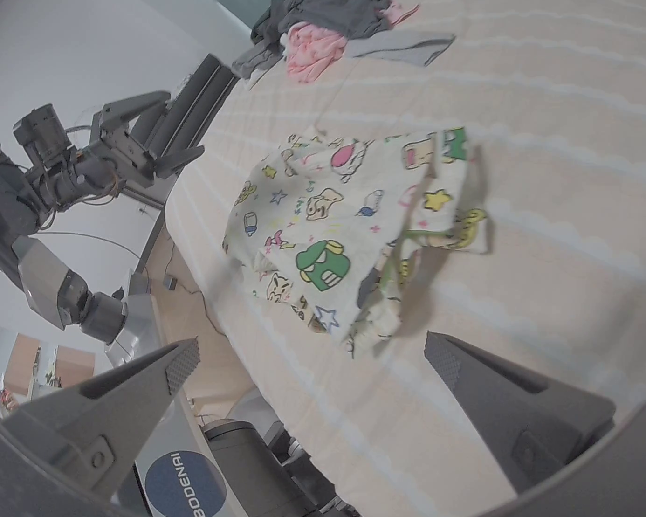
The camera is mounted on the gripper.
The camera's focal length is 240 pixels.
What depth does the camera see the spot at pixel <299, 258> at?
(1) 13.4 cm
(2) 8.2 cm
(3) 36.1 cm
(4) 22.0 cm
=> (4) 22.0 cm
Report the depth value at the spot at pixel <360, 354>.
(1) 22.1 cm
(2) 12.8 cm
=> (1) 22.1 cm
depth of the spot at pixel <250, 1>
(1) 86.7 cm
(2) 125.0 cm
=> (2) 125.0 cm
